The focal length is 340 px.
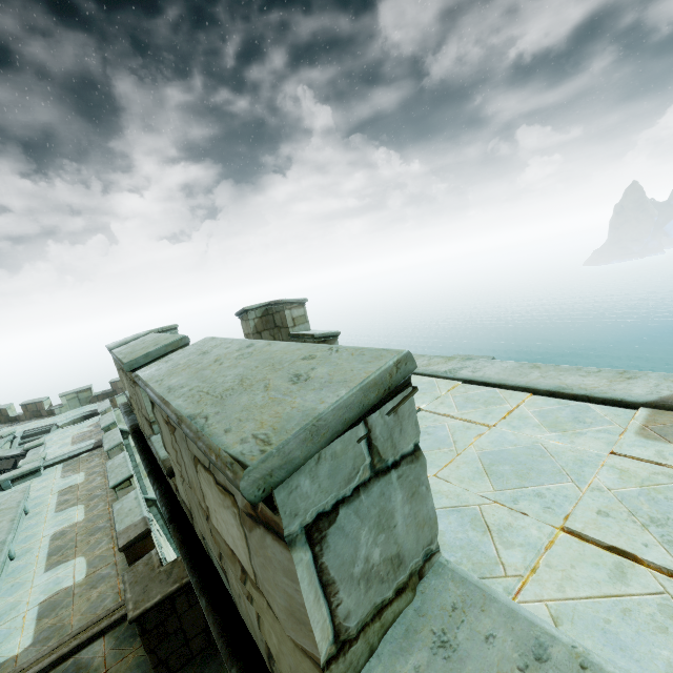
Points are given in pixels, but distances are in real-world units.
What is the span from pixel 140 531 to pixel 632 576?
8999 mm

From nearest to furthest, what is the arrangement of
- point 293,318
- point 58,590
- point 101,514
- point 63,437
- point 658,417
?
point 658,417, point 293,318, point 58,590, point 101,514, point 63,437

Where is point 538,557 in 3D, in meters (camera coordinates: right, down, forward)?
(1.08, 1.18, 1.80)

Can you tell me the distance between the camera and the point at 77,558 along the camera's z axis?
10.1m

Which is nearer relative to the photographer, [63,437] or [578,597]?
[578,597]

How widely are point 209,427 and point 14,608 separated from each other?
12.9 meters

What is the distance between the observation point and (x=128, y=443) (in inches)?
770

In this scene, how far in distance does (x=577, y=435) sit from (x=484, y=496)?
3.67 feet

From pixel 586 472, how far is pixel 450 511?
3.30 feet

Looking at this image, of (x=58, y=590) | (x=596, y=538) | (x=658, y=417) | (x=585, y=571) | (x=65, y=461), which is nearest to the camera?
(x=585, y=571)

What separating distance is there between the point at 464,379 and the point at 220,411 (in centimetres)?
375

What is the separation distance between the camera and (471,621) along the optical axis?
1.03 metres

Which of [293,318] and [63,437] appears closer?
[293,318]

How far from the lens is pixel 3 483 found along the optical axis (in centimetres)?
1585

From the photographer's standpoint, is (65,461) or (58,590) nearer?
(58,590)

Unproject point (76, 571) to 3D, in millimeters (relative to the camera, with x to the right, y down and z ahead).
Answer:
(-7360, 6646, 9516)

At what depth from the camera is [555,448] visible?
8.71 ft

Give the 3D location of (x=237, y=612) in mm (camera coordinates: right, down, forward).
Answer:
(-533, 1480, 1805)

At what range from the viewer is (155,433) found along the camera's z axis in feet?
11.1

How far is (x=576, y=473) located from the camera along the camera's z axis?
2.34 m

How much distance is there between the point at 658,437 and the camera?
2490 mm

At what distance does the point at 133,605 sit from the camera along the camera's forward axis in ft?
19.1

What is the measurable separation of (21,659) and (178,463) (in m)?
9.89
